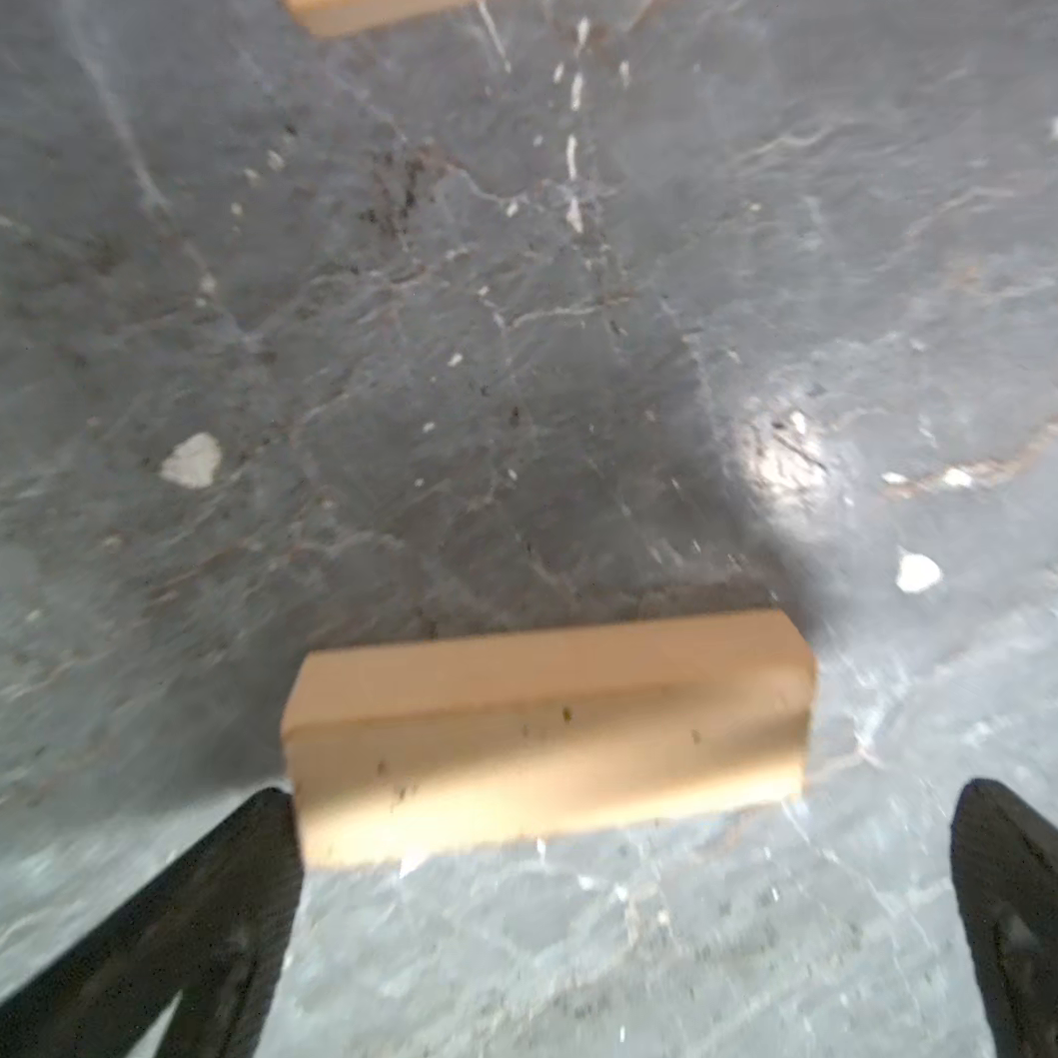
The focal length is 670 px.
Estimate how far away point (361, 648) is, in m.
0.099
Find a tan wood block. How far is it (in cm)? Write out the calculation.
Location: (547, 732)
Edges: (285, 765), (812, 709)
Size in pixels = sqrt((812 - 285)^2 + (765 - 709)^2) = 530 px
Physical size: about 7.4 cm
Depth = focal length * physical size / size in pixels = 670 * 7.4 / 530 = 9.4 cm
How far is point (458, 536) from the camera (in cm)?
9.8
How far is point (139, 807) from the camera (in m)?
0.101
